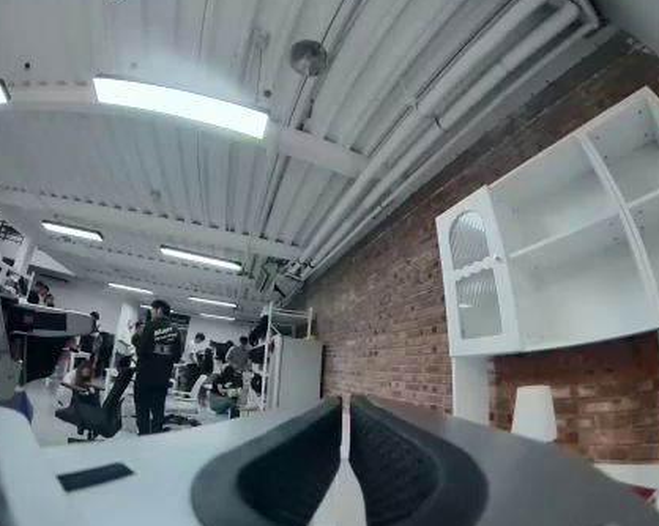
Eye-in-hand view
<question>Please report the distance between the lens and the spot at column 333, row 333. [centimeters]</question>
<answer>275.2 centimeters</answer>
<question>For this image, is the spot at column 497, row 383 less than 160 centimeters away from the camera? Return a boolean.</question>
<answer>True</answer>
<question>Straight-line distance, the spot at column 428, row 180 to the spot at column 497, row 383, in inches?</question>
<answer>58.1 inches</answer>
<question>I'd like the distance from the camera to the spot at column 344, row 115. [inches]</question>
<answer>66.7 inches</answer>
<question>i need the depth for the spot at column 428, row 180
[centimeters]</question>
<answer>172.1 centimeters</answer>
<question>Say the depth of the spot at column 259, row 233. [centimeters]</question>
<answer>340.5 centimeters</answer>
